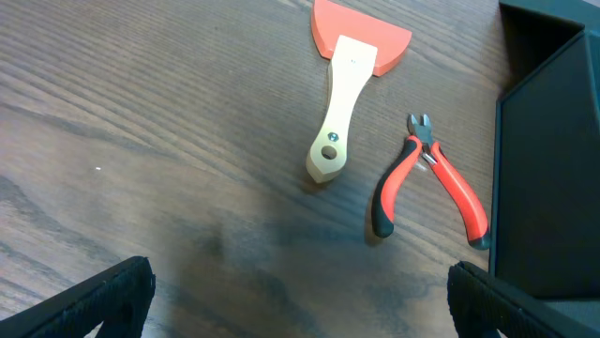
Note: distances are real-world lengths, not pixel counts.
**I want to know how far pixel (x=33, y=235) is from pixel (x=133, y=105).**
Approximately 95 mm

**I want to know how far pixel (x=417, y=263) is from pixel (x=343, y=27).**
Approximately 198 mm

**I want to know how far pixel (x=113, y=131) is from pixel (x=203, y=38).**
Approximately 103 mm

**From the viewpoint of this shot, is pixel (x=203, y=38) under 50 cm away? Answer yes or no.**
Yes

